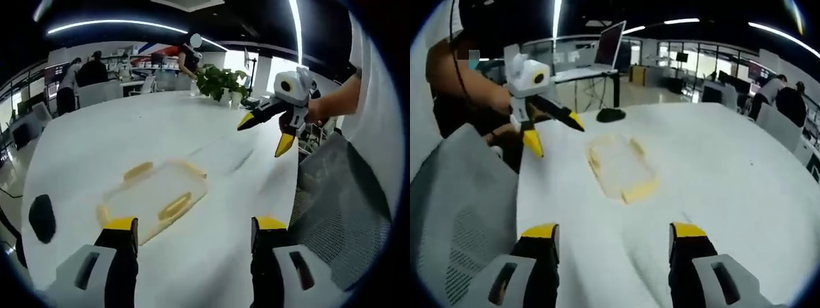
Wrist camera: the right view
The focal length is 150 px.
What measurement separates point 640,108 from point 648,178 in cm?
41.4

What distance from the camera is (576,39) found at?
4.077m

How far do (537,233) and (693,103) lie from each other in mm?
921

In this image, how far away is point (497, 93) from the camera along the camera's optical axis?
0.720 feet

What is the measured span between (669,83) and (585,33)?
3.570 meters

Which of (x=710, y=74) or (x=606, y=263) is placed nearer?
(x=606, y=263)

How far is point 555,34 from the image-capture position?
3776 mm

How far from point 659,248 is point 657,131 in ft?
1.141

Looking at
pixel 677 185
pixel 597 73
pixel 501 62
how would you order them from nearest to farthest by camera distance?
pixel 677 185 < pixel 597 73 < pixel 501 62

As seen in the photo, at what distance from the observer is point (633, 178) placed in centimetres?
28.0

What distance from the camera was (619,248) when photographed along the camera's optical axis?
0.560 ft

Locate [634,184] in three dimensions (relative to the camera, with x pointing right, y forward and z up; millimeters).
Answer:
(36, 267, -55)

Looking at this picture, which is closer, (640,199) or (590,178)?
(640,199)

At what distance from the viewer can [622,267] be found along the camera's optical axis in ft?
0.486

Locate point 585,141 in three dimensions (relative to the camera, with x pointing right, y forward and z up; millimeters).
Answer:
(-78, 387, 33)

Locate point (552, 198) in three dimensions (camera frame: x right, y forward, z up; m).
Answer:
(-0.111, 0.236, -0.078)

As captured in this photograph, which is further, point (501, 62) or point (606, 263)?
point (501, 62)

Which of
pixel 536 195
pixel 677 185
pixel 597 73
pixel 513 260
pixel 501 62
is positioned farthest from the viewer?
pixel 501 62

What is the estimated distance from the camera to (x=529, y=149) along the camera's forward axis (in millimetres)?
355

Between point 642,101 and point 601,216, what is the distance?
3.307m

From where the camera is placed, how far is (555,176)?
27.9 centimetres

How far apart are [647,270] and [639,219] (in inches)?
3.20

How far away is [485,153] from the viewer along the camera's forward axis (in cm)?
21.0
